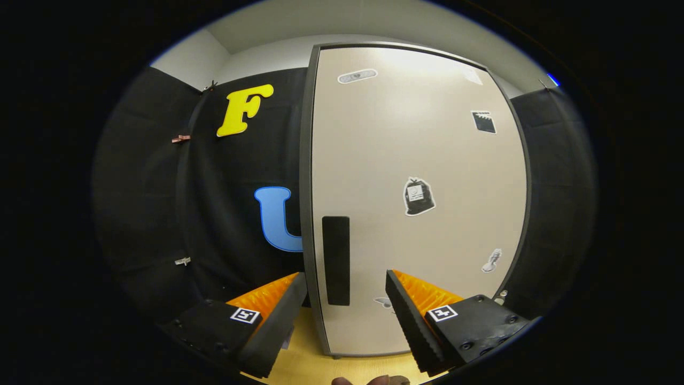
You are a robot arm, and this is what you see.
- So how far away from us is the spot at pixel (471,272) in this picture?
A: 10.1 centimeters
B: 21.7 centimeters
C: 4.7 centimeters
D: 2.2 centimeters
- B
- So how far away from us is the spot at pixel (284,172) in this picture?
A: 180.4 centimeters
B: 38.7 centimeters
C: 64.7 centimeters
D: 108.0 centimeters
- C
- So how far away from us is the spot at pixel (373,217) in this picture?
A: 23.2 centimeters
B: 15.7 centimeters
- A
